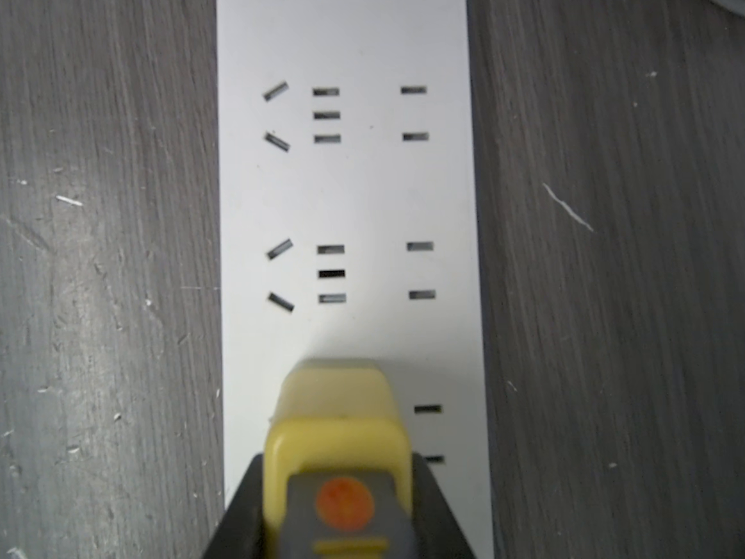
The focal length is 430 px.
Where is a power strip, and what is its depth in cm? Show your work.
Location: (349, 261)
Endpoints: (221, 222), (475, 213)
Size in the image = √((475 − 221)² + (222 − 213)²) = 254 px
Physical size ≈ 7.2 cm
Distance from the camera = focal length × physical size / size in the image = 430 × 7.2 / 254 = 12.2 cm
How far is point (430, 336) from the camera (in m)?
0.119
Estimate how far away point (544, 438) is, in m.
0.140
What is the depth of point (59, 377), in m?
0.138
